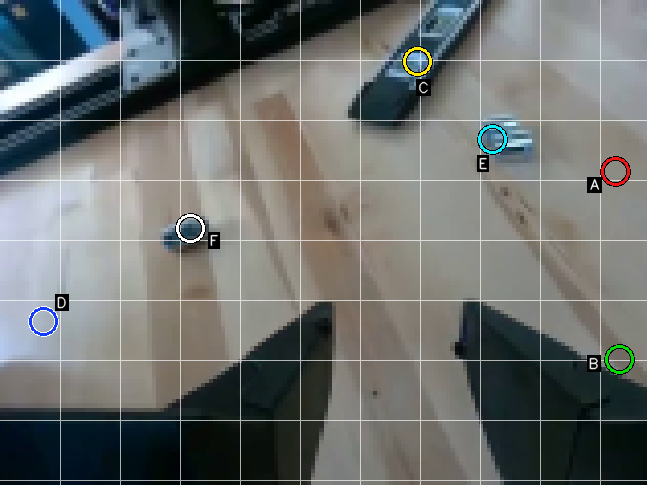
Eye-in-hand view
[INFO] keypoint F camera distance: 28.8 cm
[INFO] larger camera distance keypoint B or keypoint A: keypoint A
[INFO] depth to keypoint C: 31.9 cm
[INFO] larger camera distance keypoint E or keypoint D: keypoint D
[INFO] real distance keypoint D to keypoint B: 33.4 cm
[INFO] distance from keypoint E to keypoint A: 7.0 cm
